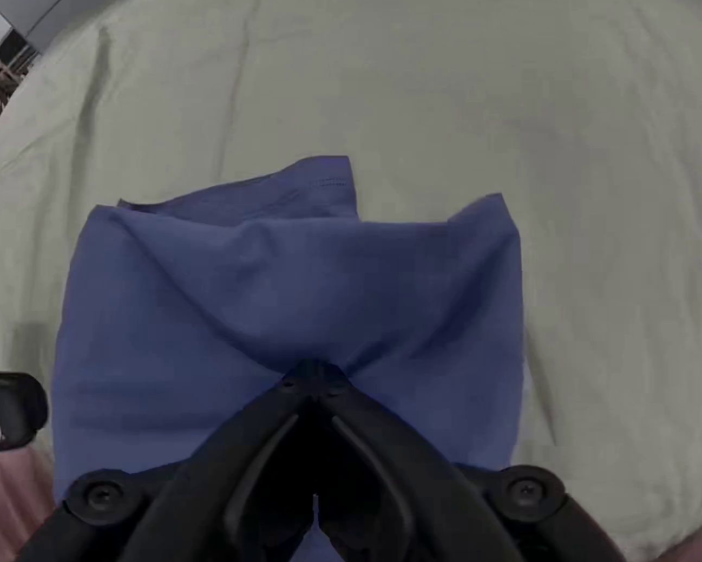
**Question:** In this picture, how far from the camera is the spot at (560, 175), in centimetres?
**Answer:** 12.1 cm

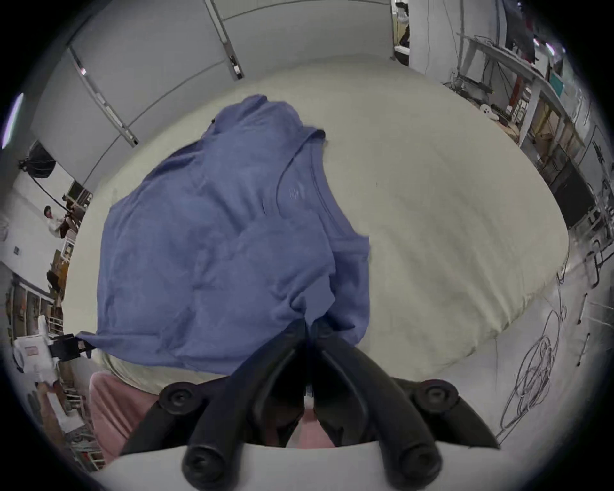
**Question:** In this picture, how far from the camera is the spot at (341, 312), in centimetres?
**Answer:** 16.0 cm

